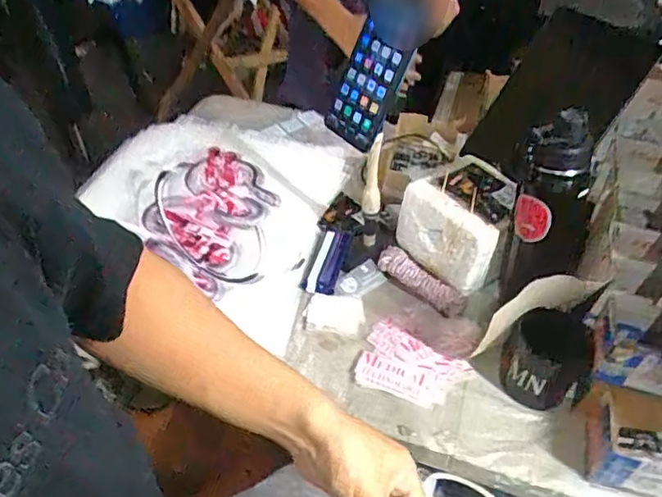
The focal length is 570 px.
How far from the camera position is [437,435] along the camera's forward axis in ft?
2.12

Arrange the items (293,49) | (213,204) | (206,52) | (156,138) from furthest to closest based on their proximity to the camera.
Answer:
(206,52), (293,49), (156,138), (213,204)

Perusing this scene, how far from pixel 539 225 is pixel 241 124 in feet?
2.06

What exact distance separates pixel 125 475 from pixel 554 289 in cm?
45.8

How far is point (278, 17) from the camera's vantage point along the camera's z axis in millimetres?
2578

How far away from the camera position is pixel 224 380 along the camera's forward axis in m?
0.44

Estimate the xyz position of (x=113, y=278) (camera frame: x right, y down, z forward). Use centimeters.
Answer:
(-15.7, 2.2, 40.9)

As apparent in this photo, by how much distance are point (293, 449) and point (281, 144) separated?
2.260ft

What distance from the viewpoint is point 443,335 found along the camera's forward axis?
29.58 inches

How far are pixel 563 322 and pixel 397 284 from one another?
0.760ft

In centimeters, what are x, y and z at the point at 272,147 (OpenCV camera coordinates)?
(-10.6, -18.3, 102.1)

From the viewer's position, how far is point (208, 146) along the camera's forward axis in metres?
1.04

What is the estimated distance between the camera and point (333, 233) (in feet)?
2.83

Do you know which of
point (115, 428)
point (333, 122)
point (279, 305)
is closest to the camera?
point (115, 428)

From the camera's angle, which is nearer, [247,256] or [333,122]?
[333,122]

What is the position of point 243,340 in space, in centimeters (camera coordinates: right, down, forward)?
(-7.0, 7.4, 45.4)

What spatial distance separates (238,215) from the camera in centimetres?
90.3

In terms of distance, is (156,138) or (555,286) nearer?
(555,286)

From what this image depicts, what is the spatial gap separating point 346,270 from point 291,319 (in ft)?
0.38

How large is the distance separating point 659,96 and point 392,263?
0.51 meters

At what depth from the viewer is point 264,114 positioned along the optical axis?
3.803 feet

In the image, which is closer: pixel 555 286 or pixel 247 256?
pixel 555 286

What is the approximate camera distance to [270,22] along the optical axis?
2.63 meters
